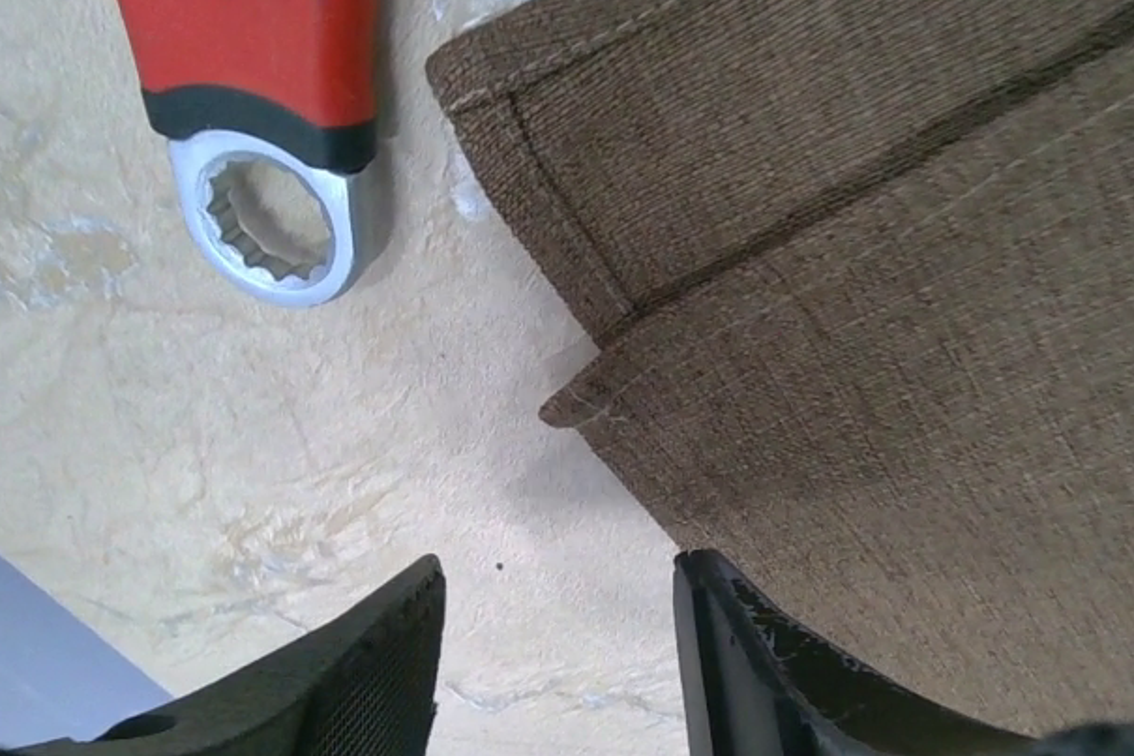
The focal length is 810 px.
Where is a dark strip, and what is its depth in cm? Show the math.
Location: (195, 107)
Edge pixels: (145, 102), (376, 149)
Size in pixels = sqrt((376 - 145)^2 + (149 - 102)^2) = 236 px
Physical size ≈ 3.3 cm
Depth = focal length * physical size / size in pixels = 810 * 3.3 / 236 = 11.3 cm
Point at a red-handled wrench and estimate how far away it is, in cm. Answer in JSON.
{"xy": [252, 42], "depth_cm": 10.5}
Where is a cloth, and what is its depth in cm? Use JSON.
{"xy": [956, 233], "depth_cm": 11.7}
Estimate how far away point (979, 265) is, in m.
0.120
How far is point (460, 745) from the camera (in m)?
0.239
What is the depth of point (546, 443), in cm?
15.8
